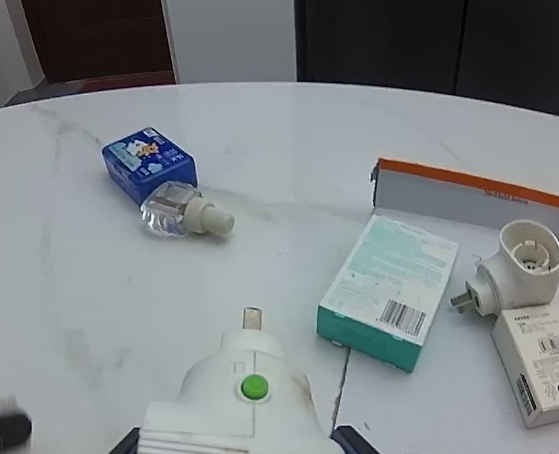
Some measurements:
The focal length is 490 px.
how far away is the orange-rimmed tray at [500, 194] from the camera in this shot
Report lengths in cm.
37.2 centimeters
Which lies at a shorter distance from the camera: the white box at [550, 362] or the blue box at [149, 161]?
the white box
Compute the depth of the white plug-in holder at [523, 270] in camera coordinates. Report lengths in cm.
28.7 centimeters
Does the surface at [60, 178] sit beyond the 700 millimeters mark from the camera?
no
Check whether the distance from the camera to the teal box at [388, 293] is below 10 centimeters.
no
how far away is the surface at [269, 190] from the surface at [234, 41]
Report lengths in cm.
98.2 centimeters
